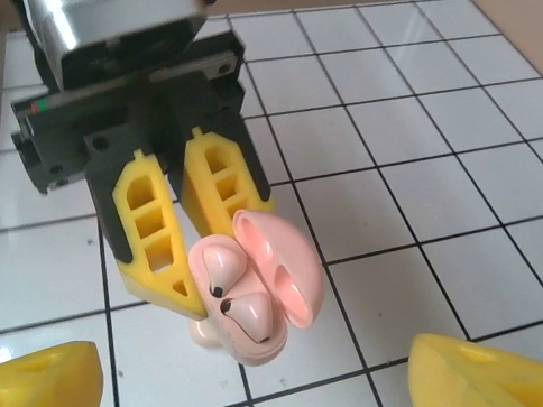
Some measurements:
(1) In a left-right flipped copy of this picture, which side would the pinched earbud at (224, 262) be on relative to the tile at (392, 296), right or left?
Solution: right
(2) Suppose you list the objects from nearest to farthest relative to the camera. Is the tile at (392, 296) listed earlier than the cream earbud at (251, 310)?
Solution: no
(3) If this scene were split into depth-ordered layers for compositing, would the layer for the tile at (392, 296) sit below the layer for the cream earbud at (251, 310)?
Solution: yes
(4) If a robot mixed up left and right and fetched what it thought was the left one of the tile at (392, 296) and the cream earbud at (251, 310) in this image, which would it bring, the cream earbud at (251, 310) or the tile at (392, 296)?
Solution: the tile
